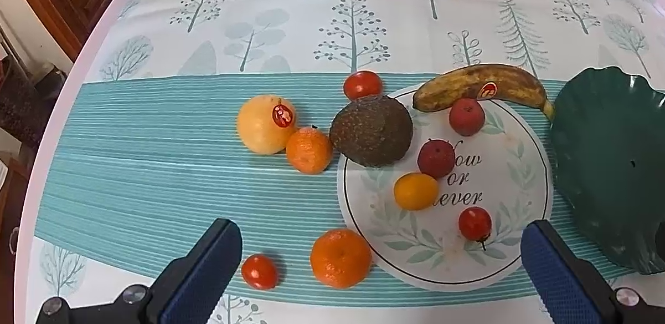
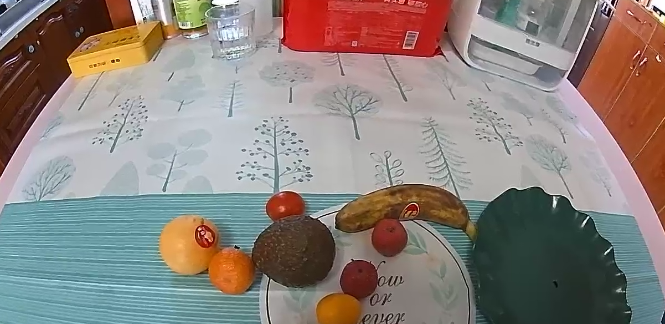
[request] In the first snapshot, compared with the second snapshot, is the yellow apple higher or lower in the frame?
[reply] Higher
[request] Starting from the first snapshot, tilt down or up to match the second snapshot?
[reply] Up
